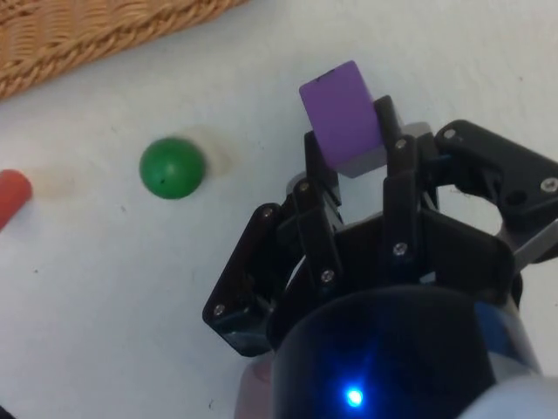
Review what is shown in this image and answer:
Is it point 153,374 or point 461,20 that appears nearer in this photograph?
point 461,20

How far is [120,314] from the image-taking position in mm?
492

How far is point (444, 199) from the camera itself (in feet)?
1.287

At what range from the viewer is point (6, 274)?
475mm

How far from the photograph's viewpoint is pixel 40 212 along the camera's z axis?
16.98 inches

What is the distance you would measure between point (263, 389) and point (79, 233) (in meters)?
0.212

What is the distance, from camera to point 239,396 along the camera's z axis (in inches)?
19.76

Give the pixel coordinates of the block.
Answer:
[342, 118]

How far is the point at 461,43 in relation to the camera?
1.071ft

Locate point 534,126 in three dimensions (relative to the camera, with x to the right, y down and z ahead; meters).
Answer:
(0.168, -0.061, 0.354)

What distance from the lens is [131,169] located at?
0.400 metres

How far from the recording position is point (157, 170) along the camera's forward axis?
351mm

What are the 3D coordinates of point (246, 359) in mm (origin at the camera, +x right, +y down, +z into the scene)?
(-33, 135, 513)

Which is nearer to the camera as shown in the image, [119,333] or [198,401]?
[119,333]

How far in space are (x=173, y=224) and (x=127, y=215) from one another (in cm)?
3.7

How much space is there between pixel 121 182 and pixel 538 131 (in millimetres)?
299

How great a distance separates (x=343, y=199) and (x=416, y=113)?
0.083m

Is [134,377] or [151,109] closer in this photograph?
[151,109]
